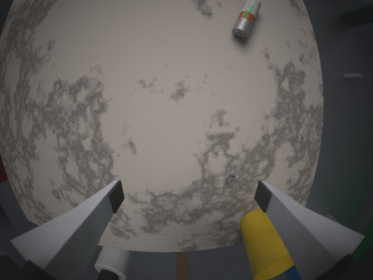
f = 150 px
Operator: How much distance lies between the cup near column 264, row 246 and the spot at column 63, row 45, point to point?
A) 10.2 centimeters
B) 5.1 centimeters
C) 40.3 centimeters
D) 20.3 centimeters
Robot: C) 40.3 centimeters
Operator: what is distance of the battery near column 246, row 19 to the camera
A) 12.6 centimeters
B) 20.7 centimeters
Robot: A) 12.6 centimeters
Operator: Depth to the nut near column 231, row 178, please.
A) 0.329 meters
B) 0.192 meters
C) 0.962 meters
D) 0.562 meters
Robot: B) 0.192 meters
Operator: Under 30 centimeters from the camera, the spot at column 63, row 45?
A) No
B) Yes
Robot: B) Yes
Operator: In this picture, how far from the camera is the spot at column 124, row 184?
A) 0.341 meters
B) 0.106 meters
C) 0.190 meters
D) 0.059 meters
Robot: C) 0.190 meters
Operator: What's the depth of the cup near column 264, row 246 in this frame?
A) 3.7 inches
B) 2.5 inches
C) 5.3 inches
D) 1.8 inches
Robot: C) 5.3 inches
